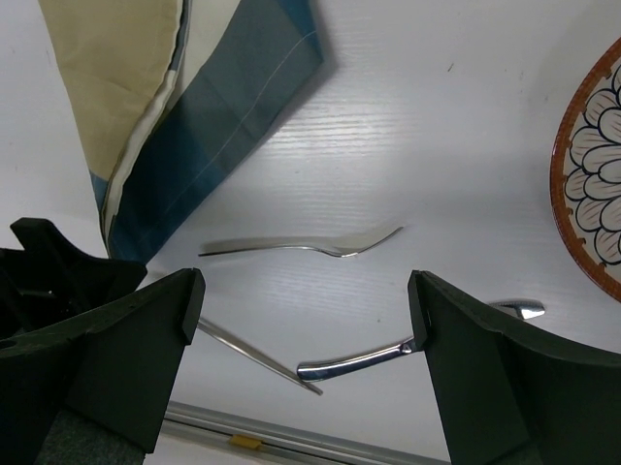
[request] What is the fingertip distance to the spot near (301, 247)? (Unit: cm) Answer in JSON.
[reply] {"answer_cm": 18.7}
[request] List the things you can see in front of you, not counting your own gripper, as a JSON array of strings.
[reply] ["folded blue and beige cloth", "slim metal utensil", "shiny curved metal utensil", "thin metal rod-like handle", "round patterned dish with a brown rim", "white surface", "metal rail"]
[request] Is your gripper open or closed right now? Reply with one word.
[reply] Open
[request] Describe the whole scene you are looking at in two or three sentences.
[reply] I am looking at a white surface with several metal utensils lying between and around my dark gripper fingers. A folded blue and beige cloth is at the upper left, and part of a round dish with a petal-like pattern and a brown rim shows at the right. A metal rail runs along the bottom of the view.
